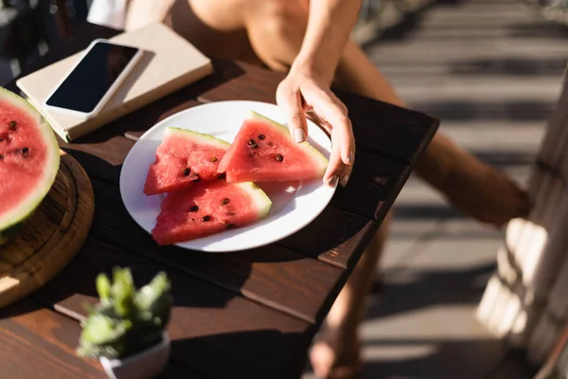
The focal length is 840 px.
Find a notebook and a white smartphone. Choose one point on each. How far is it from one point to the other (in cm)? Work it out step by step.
Notebook: at (135, 87), depth ≈ 102.9 cm
White smartphone: at (94, 79), depth ≈ 102.6 cm
Gap across the image ≈ 5.1 cm
Depth gap = 102.9 - 102.6 = 0.3 cm
Total distance = sqrt(gap across the image^2 + depth gap^2) = sqrt(5.1^2 + 0.3^2) = 5.1 cm
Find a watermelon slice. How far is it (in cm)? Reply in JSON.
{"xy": [209, 210], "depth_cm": 88.8}
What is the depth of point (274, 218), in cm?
88.8
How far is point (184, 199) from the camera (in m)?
0.905
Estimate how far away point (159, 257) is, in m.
0.877
